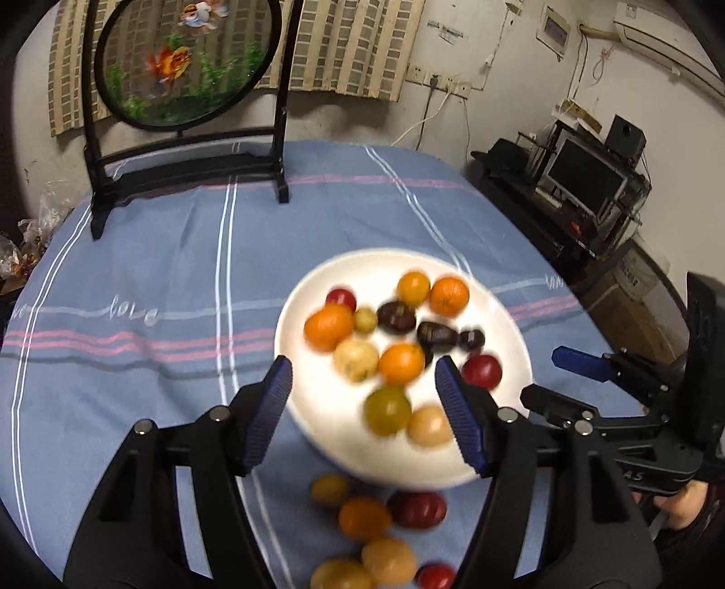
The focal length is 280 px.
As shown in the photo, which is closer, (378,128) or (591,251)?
(591,251)

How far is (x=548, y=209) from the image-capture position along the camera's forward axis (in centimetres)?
90.0

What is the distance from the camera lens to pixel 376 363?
222 millimetres

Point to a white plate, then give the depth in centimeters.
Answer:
(503, 316), 29.4 centimeters

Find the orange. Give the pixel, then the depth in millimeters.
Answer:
[401, 363], 209 millimeters

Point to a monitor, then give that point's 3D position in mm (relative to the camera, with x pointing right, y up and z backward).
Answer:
(585,175), at (1126, 570, -980)

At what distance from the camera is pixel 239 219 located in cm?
37.0

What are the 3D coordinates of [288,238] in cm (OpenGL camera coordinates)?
(-9.8, 6.5, -35.9)

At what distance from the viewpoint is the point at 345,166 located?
1.713 feet

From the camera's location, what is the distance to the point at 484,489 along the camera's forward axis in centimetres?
18.1

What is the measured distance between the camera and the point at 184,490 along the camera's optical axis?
0.449 feet

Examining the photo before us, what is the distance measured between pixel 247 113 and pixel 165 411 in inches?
41.04

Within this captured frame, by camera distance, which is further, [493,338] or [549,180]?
[549,180]

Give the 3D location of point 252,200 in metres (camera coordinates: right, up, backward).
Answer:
(-0.178, 0.141, -0.413)

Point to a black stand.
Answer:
[186,64]

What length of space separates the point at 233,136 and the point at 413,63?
36.66 inches

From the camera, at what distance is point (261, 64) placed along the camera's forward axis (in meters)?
0.30

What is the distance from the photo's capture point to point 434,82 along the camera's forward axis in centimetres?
93.2

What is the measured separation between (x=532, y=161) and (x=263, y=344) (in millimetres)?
1488

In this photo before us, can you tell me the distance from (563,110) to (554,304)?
1.26m

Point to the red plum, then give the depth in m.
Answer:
[481, 370], 0.225 m

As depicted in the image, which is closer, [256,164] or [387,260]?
[387,260]
